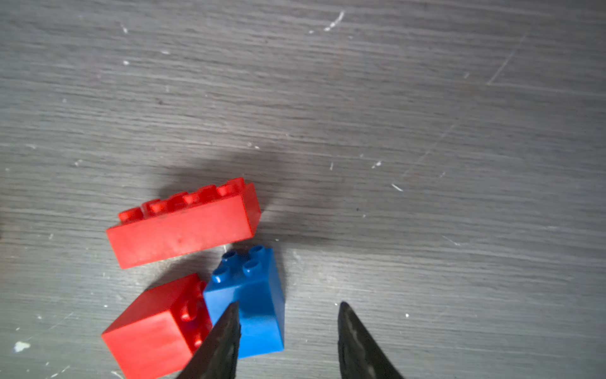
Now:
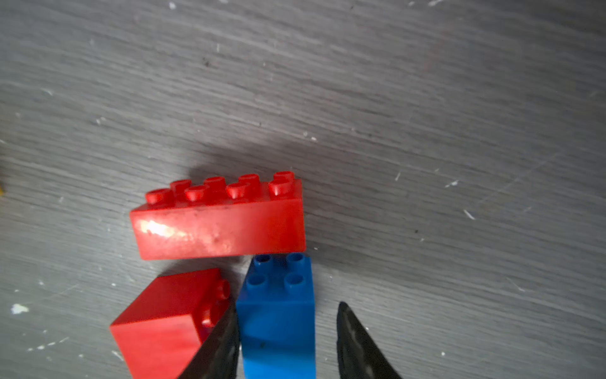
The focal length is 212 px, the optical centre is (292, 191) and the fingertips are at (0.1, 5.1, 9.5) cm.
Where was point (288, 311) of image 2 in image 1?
[248, 291]
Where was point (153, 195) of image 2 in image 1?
[125, 214]
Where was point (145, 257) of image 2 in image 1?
[124, 266]
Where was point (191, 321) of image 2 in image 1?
[170, 317]
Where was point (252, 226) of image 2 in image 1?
[207, 223]
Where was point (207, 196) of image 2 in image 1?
[169, 206]
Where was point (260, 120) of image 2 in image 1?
[211, 140]
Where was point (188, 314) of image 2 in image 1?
[167, 310]
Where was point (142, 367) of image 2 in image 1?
[134, 368]
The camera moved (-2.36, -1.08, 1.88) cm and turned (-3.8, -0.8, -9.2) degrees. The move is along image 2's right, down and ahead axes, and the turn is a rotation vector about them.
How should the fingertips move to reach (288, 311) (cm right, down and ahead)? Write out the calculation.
Same point in image 1: (248, 291)
Lens distortion: small
Without the rotation = (248, 291) rotated by (3.8, 0.8, 9.2) degrees = (238, 266)
Disparity in x = 238 - 288 = -50 px
Pixels from centre = 238 - 292 = -54 px
Depth = (focal length * move right - pixels from centre * move ahead) / disparity = (212 * (-2.36) - (-54) * 1.88) / (-50) = (-500.32 - (-101.52)) / (-50) = -398.8 / (-50) = 8.0 cm
Right of the camera ~ -0.2 cm
Down from the camera ~ 4.2 cm
Offset = (right, down, depth) - fingertips = (-0.2, 4.2, 8.0) - (0.1, 5.1, 9.5) = (-0.3, -0.9, -1.5) cm
If I closed now, would that point be between the fingertips? maybe
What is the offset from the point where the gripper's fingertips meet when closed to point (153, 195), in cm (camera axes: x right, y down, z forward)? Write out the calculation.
Same point in image 1: (125, 214)
Lens distortion: small
Without the rotation = (125, 214) rotated by (3.8, 0.8, 9.2) degrees = (129, 173)
Disparity in x = 129 - 153 = -24 px
Pixels from centre = 129 - 292 = -163 px
Depth = (focal length * move right - pixels from centre * move ahead) / disparity = (212 * (-2.36) - (-163) * 1.88) / (-24) = (-500.32 - (-306.44)) / (-24) = -193.88 / (-24) = 8.1 cm
Right of the camera = (x - centre x) * depth / focal length = (153 - 292) * 8.1 / 212 = -5.3 cm
Down from the camera = (y - centre y) * depth / focal length = (195 - 191) * 8.1 / 212 = 0.2 cm
Offset = (right, down, depth) - fingertips = (-5.3, 0.2, 8.1) - (0.1, 5.1, 9.5) = (-5.4, -4.9, -1.4) cm
If I closed now, would that point be between the fingertips? no
